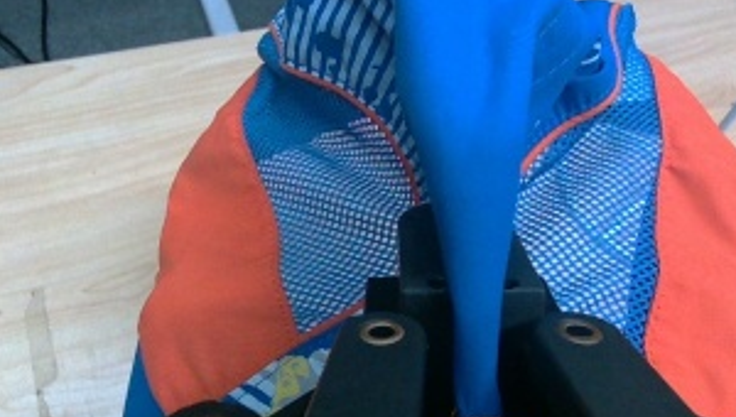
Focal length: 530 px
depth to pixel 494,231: 9 centimeters
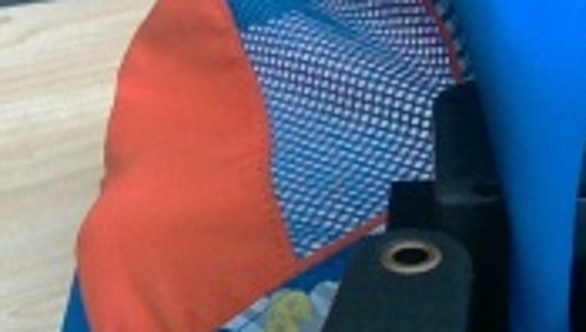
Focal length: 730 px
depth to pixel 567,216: 8 centimeters
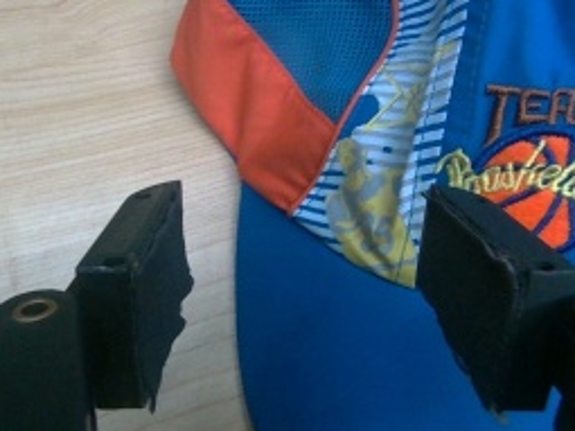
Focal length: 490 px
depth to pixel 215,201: 18 centimeters
